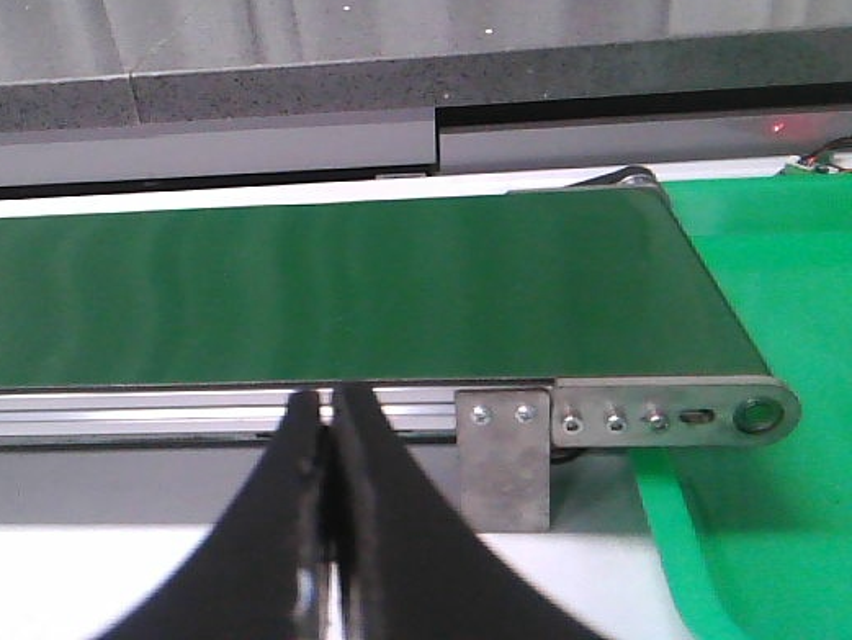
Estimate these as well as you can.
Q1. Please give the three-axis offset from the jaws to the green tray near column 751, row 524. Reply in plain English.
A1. About 15.8 cm to the right, 13.9 cm down and 14.4 cm forward.

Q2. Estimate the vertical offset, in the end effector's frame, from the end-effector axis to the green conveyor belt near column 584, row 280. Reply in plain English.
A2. The up/down move of the end effector in its own frame that lines it up with the green conveyor belt near column 584, row 280 is 7.0 cm down.

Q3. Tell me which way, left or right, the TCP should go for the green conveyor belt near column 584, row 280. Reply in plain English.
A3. Right, that's it.

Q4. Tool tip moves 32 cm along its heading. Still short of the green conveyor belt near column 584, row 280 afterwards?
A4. No.

